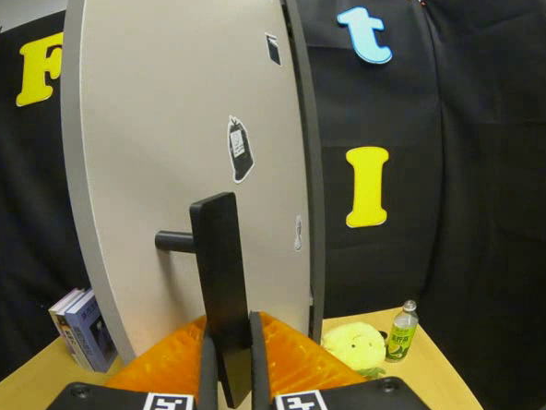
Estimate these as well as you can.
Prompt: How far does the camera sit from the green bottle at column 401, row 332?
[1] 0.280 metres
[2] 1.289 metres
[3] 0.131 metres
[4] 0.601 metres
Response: [4]

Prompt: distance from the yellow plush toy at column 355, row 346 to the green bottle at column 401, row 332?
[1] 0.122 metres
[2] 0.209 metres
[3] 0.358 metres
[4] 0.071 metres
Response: [1]

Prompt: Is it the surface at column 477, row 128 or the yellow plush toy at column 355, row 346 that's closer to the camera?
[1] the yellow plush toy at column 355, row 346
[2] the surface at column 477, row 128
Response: [1]

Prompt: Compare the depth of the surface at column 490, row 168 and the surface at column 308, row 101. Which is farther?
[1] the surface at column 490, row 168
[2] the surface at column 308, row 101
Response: [1]

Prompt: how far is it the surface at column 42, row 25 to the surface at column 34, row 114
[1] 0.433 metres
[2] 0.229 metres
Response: [1]

